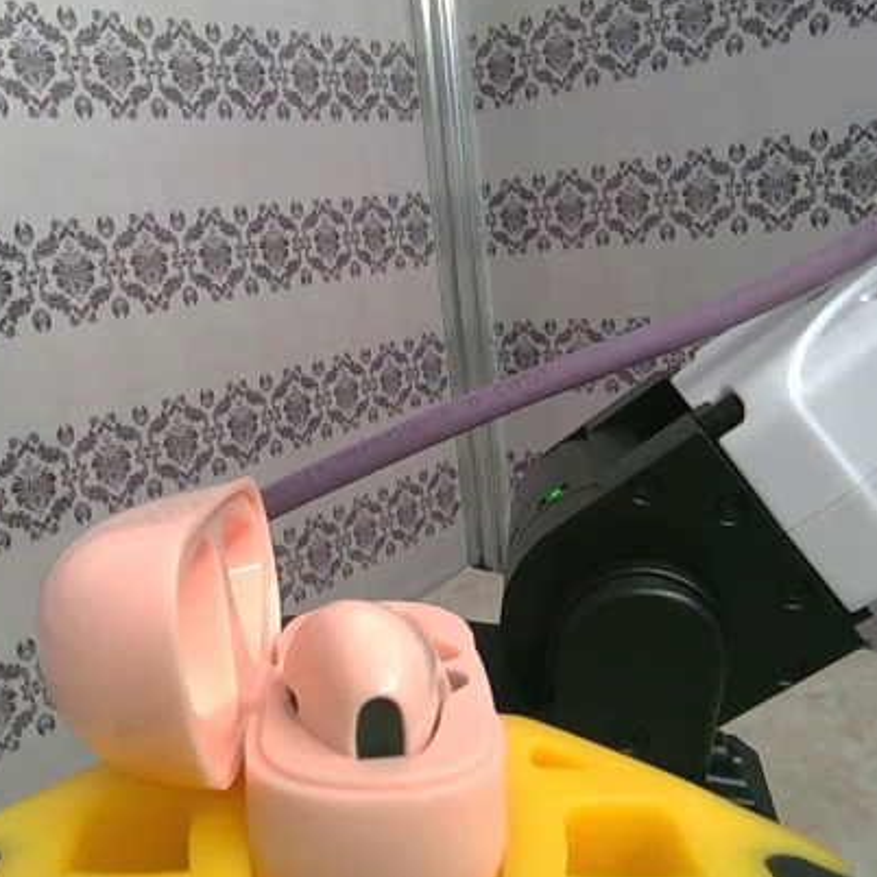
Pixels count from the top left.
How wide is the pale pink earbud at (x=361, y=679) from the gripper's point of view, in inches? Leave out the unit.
0.5
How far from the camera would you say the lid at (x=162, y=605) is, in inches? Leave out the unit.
2.5
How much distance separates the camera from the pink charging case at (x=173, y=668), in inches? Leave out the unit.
2.5
